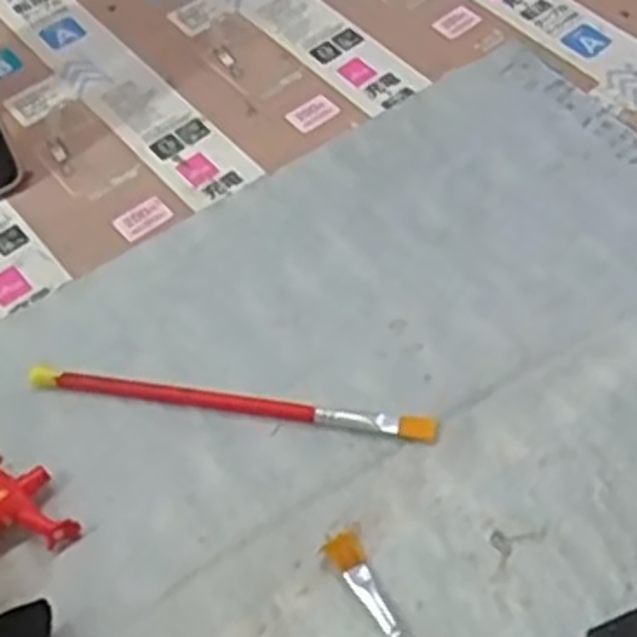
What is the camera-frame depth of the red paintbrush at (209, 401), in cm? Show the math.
Edges: (31, 378), (438, 432)
Physical size across the view ≈ 15.4 cm
Size in the image = sqrt((438 - 31)^2 + (432 - 378)^2) = 411 px
Focal length ≈ 990 px
Depth = focal length * physical size / size in the image = 990 * 15.4 / 411 = 37.1 cm
